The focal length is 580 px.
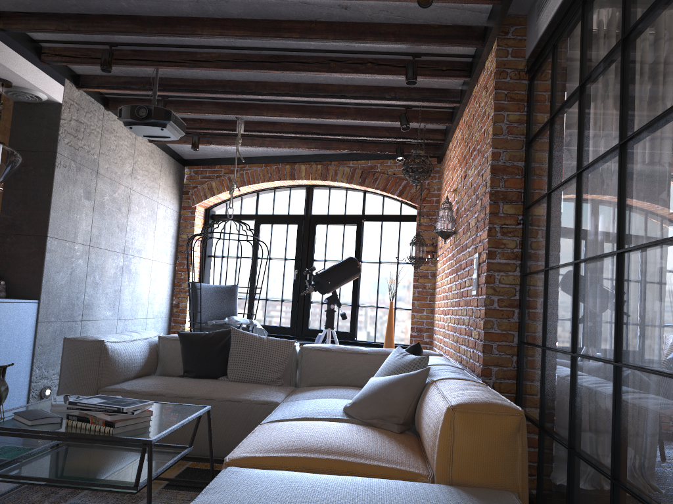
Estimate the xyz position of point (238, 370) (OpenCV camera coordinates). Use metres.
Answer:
(-0.66, 0.77, 3.89)

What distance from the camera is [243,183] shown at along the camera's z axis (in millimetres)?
7202

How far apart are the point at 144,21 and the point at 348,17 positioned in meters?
1.31

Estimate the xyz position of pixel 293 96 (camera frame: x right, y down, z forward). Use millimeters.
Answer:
(-347, -1285, 4702)

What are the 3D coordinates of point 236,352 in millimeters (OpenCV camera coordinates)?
(-674, 653, 3945)

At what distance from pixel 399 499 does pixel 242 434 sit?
75.9 inches

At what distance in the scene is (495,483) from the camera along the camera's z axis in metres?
2.01

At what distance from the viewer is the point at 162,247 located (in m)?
6.96

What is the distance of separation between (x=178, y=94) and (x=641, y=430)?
4.58 metres

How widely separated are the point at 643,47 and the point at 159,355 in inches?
140

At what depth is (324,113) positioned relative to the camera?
205 inches

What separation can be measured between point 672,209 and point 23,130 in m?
4.65

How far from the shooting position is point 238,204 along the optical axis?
149 feet

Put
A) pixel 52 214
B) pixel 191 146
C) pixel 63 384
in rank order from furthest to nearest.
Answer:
pixel 191 146, pixel 52 214, pixel 63 384

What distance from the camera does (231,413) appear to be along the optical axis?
343 centimetres

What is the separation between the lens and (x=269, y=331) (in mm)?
7186

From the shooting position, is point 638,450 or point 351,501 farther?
point 638,450

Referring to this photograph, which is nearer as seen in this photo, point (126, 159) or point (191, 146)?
point (126, 159)

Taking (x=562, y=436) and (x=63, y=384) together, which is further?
(x=63, y=384)

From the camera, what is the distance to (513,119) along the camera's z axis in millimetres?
3377

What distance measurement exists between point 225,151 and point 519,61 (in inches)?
171

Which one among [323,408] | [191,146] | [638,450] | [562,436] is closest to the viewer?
[638,450]

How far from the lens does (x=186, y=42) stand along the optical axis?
13.5 feet
